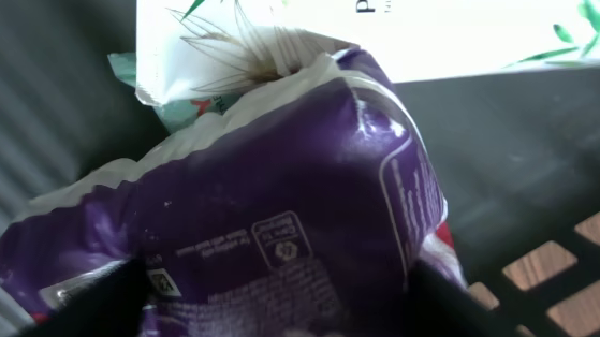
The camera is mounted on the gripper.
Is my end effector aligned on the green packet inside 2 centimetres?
Nope.

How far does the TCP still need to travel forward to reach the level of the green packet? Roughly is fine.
4 centimetres.

